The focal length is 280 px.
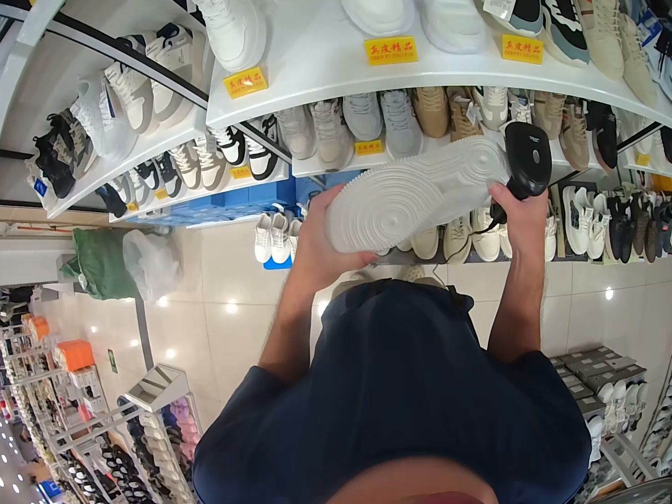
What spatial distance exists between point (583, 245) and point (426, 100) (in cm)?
84.9

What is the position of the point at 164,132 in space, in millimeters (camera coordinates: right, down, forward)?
(-356, -255, 469)

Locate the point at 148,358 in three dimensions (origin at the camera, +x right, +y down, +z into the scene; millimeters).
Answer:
(-1772, 990, 2065)

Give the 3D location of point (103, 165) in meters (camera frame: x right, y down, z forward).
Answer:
(-0.674, -0.263, 0.577)

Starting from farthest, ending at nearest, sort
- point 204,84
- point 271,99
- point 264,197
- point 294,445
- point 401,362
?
point 264,197 > point 204,84 > point 271,99 > point 401,362 > point 294,445

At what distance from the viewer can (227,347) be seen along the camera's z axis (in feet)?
5.911

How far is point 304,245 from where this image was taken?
36.7 centimetres

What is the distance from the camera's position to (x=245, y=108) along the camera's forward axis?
42.2 centimetres

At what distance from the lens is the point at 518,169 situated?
0.271 metres

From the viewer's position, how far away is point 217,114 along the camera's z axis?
1.438 ft

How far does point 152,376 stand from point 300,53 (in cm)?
271.1

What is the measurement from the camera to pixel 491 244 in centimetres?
88.5

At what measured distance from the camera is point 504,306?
375 millimetres

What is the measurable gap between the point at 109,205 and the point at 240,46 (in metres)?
1.211

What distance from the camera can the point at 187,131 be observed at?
454 mm

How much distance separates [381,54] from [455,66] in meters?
0.117

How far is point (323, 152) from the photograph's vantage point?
0.732 m

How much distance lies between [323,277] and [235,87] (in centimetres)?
35.3

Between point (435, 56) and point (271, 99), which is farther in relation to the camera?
point (271, 99)

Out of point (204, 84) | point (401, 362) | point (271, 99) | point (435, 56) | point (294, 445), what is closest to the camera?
point (294, 445)

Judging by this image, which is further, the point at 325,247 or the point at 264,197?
the point at 264,197

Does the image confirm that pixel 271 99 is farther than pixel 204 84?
No

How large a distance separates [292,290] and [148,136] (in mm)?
486
